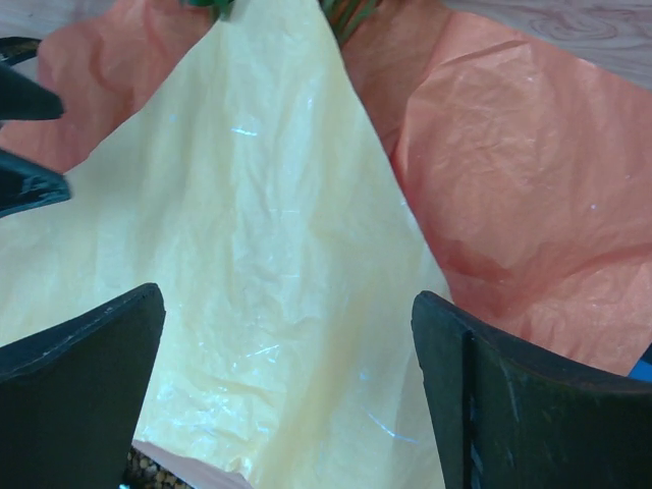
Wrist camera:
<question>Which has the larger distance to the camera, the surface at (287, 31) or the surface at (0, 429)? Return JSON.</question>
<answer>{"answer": "surface at (287, 31)"}</answer>
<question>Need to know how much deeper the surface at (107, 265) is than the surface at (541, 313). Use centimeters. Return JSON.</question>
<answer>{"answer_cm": 4.6}</answer>
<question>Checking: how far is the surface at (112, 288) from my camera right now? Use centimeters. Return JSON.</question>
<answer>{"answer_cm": 28.1}</answer>
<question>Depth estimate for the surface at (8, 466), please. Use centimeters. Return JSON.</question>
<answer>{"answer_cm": 7.0}</answer>
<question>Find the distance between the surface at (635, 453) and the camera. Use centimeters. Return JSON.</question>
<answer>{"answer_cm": 5.4}</answer>
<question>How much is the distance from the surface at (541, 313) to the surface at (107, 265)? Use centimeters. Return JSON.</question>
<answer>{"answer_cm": 26.4}</answer>
